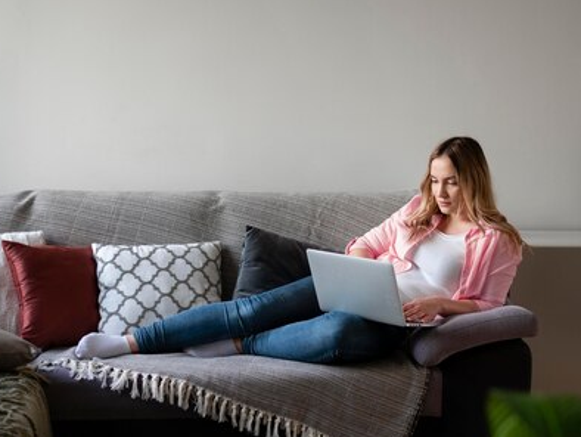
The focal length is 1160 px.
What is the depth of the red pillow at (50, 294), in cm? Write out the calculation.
Opposite edges: (50, 245), (50, 349)
Actual span: about 30.7 cm
Span in the image = 349 - 245 = 104 px
Depth = focal length * actual span / span in the image = 1160 * 30.7 / 104 = 342.4 cm
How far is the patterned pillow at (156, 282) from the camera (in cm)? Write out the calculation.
Opposite edges: (97, 287), (221, 287)
Actual span: about 37.5 cm
Span in the image = 221 - 97 = 124 px
Depth = focal length * actual span / span in the image = 1160 * 37.5 / 124 = 350.8 cm
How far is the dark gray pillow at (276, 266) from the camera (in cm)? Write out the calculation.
Opposite edges: (241, 248), (320, 248)
Actual span: about 24.4 cm
Span in the image = 320 - 241 = 79 px
Depth = focal length * actual span / span in the image = 1160 * 24.4 / 79 = 358.3 cm
